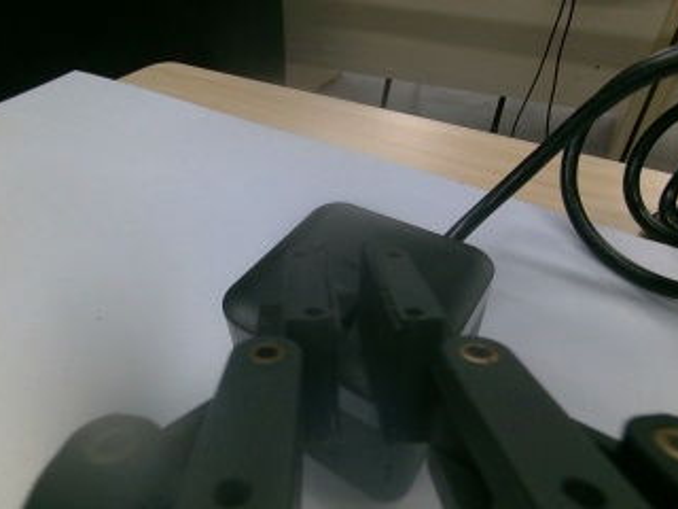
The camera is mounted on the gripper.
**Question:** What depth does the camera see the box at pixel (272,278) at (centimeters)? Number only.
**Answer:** 12

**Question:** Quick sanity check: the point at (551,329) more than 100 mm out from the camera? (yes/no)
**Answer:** Yes

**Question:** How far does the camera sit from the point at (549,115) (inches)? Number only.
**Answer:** 50

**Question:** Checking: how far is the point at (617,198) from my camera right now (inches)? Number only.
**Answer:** 11

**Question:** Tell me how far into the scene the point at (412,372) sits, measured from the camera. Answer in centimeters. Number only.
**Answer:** 7

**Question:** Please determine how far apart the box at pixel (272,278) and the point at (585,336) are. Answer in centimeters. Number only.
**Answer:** 13

